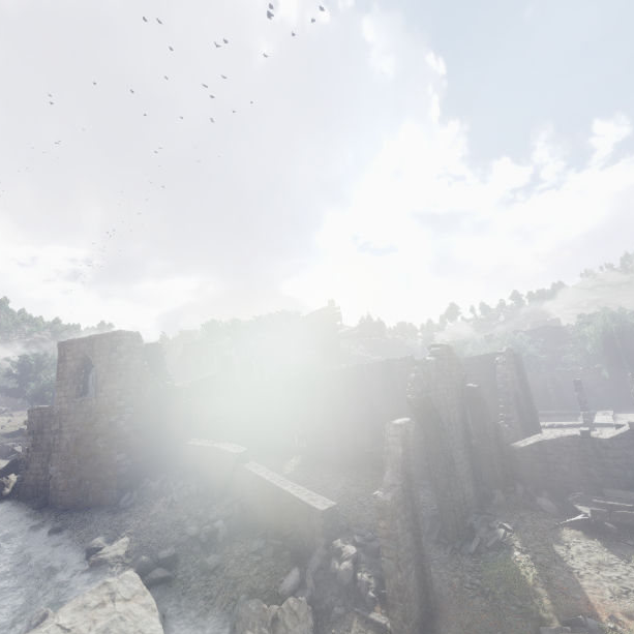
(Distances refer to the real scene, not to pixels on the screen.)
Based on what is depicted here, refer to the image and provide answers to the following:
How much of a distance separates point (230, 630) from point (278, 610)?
1.98 m

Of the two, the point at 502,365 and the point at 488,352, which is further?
the point at 488,352

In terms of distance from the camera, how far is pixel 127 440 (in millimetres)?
22292

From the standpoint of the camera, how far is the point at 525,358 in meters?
45.8

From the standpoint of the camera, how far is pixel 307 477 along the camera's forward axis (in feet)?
70.2

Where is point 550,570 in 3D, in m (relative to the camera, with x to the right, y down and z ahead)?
(7.56, 8.24, 10.77)

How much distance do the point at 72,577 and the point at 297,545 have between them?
10699 millimetres

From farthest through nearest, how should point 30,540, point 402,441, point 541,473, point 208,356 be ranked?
point 208,356
point 30,540
point 541,473
point 402,441

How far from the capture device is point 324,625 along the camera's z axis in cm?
1041

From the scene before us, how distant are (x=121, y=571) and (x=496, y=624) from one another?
15.0m

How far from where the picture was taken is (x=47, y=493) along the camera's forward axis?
24.3 metres

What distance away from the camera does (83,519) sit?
65.1 ft

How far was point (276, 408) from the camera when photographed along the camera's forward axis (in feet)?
96.7

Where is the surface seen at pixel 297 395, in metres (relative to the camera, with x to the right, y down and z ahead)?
(-1.67, 6.77, 28.00)

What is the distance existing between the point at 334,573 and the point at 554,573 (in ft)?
23.3

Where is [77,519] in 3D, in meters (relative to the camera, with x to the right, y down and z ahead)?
(-14.59, 12.41, 20.08)

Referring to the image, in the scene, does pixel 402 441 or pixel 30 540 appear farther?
pixel 30 540

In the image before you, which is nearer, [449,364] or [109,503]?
[449,364]

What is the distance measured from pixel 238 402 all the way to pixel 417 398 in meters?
21.1

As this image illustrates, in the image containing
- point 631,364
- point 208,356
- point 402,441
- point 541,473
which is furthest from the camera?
point 208,356

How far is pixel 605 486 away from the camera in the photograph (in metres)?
15.1

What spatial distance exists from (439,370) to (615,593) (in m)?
8.11

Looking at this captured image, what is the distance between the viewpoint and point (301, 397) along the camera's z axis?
27.7m
